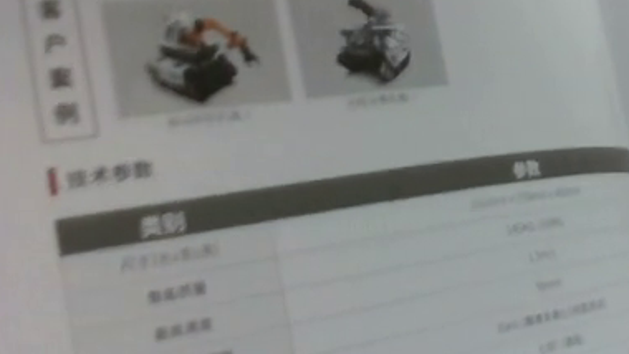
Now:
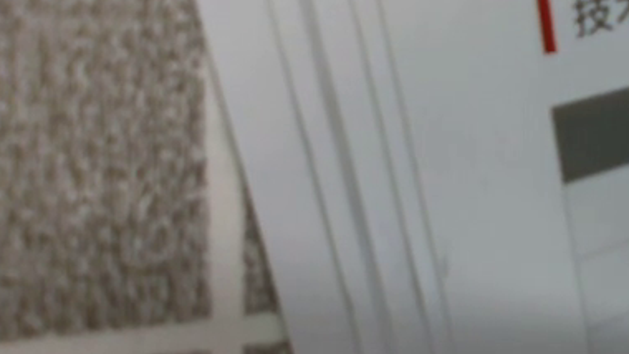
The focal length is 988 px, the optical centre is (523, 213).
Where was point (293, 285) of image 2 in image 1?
out of view
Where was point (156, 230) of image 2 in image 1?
out of view
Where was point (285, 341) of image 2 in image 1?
out of view
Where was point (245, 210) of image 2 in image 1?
out of view
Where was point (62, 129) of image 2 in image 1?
out of view
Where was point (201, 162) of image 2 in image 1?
out of view
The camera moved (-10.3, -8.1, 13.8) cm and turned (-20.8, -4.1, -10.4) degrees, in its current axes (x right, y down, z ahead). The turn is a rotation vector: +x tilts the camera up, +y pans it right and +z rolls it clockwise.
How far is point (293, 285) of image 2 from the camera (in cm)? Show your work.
Match in image 1: out of view, so can't triangulate
Estimated depth ~ 8.7 cm
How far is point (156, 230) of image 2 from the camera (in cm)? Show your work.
Match in image 1: out of view, so can't triangulate
Estimated depth ~ 8.2 cm
